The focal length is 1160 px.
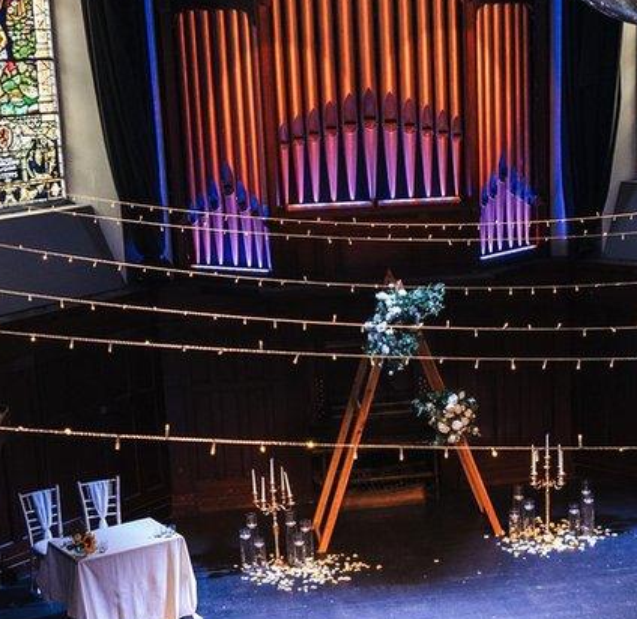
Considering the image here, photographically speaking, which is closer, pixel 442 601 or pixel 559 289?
pixel 442 601

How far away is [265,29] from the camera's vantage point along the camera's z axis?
387 inches

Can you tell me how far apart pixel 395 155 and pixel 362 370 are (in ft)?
6.22

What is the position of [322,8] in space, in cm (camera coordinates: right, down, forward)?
(3, -256, 981)

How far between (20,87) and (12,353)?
7.36ft

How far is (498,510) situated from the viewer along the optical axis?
415 inches

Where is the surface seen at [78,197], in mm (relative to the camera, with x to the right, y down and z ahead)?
(-2079, -997, 10510)

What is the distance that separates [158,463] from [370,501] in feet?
6.29

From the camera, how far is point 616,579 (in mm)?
9152

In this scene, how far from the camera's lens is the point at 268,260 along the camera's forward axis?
1031cm

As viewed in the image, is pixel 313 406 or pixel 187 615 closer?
pixel 187 615

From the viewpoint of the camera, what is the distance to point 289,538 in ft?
32.5

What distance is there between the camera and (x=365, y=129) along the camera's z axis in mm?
10092

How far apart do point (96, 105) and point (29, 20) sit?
2.98ft

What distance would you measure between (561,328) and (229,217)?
3.05m

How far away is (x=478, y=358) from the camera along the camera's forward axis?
33.8 feet

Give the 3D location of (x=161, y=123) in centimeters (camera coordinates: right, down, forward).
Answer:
(-134, -161, 1020)

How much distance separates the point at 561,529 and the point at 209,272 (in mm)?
3737

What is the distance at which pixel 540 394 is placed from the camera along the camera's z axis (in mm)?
11183

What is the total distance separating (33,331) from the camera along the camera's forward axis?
32.8ft
